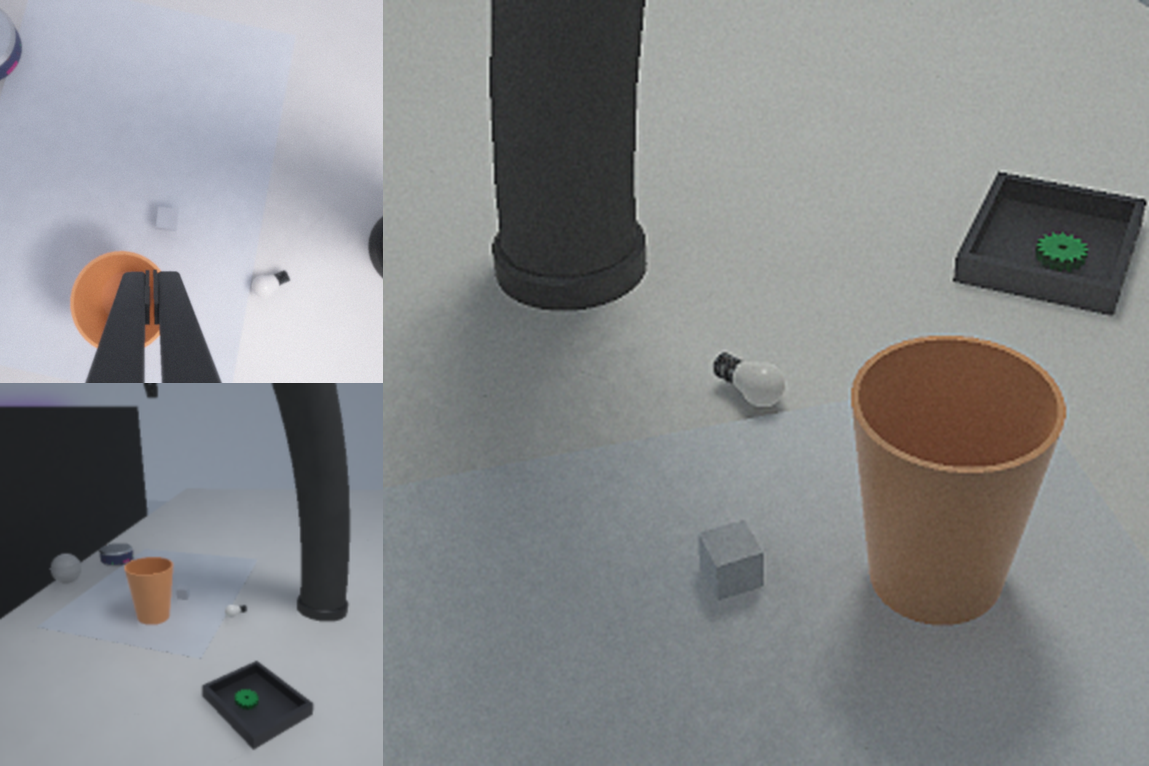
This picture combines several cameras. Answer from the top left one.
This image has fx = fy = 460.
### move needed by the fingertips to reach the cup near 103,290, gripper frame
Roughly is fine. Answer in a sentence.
The fingertips will meet the cup near 103,290 after a gripper-frame move of 5 cm to the left, 18 cm down and 32 cm forward.

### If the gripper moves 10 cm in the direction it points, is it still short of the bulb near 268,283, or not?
yes

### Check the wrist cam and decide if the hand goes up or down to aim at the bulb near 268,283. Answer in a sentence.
To face the bulb near 268,283 head-on, the arm should shift in its camera frame down.

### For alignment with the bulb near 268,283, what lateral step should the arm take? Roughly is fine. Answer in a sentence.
Measured left/right from the fingertips, the bulb near 268,283 sits 12 cm to the right.

